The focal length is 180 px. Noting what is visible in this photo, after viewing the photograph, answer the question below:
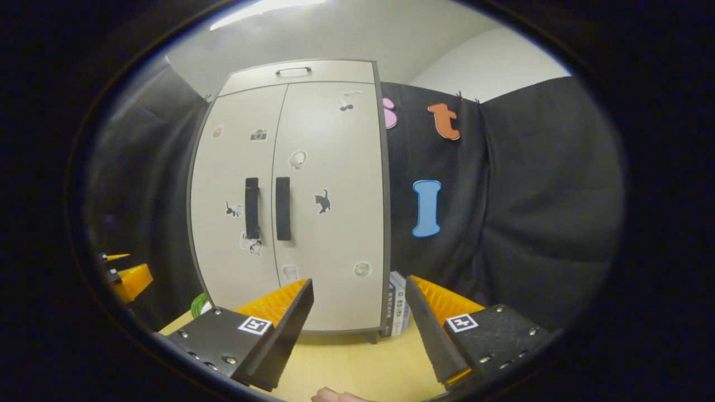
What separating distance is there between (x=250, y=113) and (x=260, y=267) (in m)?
0.460

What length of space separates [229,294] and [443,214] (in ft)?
3.626

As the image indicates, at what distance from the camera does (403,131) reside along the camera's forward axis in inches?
37.11

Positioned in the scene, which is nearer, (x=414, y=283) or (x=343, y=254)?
(x=414, y=283)

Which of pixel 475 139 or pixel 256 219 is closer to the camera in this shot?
pixel 256 219

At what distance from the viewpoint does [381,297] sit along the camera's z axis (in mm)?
427

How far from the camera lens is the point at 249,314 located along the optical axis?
0.078m

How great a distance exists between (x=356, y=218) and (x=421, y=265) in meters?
0.813

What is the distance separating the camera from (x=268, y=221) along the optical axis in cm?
37.4

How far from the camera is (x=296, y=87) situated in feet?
1.247

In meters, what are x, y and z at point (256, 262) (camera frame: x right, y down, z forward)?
(-0.250, 0.158, 0.368)

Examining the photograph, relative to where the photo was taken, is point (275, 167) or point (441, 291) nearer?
point (441, 291)

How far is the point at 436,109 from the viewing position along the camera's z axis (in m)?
0.917

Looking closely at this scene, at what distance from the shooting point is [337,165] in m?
0.396

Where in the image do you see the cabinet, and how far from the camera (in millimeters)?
(335,250), 400 millimeters

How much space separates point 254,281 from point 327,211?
11.30 inches

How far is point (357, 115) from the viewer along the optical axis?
0.406 m

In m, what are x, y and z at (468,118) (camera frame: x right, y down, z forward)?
(0.710, -0.642, 0.870)
